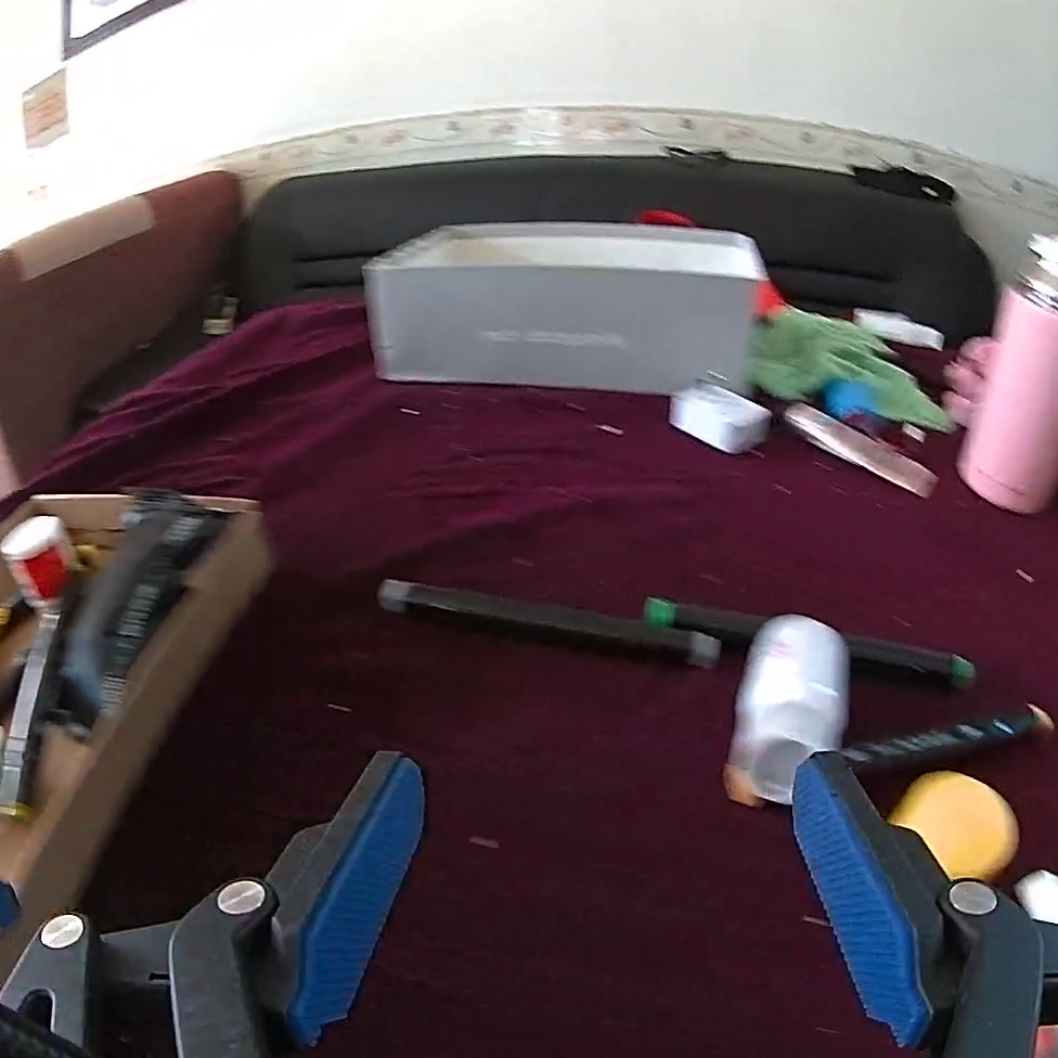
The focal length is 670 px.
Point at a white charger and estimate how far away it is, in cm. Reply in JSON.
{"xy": [720, 415], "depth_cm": 40.4}
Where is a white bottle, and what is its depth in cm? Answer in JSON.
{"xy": [790, 708], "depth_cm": 21.0}
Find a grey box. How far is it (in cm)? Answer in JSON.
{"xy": [568, 318], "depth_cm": 43.3}
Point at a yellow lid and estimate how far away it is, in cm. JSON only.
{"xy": [958, 822], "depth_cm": 18.4}
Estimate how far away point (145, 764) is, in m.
0.218
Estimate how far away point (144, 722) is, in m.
0.216
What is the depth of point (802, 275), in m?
1.289
